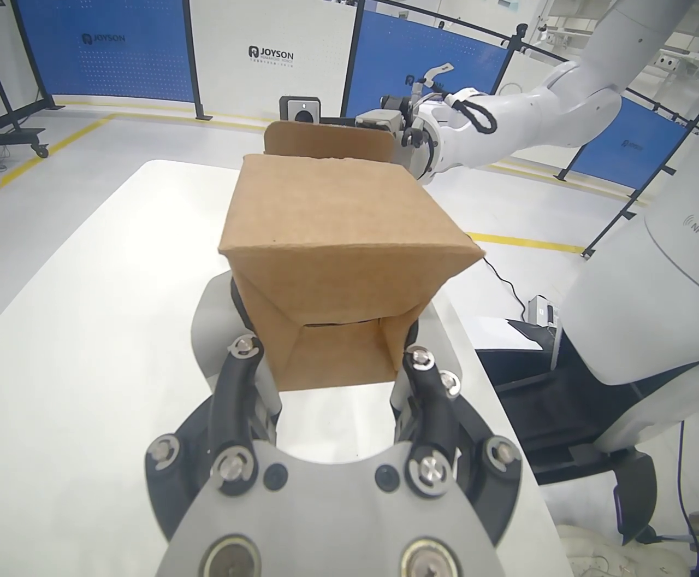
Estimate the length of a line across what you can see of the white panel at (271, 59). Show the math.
Physical size ≈ 138.4 cm
Endpoints: (195, 59), (348, 59)
Apparent size = 348 - 195 = 153 px
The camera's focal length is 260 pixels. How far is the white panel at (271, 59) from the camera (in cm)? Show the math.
Depth = focal length · physical size / apparent size = 260 · 138.4 / 153 = 235.2 cm
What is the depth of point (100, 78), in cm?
223.4
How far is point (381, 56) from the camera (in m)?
2.26
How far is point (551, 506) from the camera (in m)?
0.43
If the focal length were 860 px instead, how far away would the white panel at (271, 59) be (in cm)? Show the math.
Depth = focal length · physical size / apparent size = 860 · 138.4 / 153 = 777.9 cm
